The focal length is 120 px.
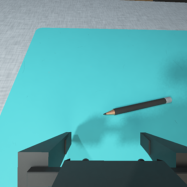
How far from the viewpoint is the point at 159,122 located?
0.17 metres

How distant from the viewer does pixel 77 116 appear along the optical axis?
17.3 cm

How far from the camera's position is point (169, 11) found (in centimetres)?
42.5

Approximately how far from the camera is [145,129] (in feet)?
0.54

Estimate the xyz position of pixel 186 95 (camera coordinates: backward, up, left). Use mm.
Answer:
(-201, -4, -156)

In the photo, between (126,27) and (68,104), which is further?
(126,27)

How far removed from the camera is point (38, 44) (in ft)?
0.89

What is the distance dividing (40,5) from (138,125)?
464mm

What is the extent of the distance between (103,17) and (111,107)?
0.31 meters

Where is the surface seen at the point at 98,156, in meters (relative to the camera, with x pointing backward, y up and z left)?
(-0.143, -0.073, -0.005)

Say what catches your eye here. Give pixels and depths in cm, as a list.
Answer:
- pen [139,106]: 17.5 cm

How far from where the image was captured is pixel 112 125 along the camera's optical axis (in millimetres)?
167

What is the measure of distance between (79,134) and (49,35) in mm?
250

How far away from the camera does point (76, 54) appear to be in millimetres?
256

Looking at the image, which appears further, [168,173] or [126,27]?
[126,27]

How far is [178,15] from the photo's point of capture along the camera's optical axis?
1.337ft

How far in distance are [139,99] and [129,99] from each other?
1.6 cm

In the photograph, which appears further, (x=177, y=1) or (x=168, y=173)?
(x=177, y=1)
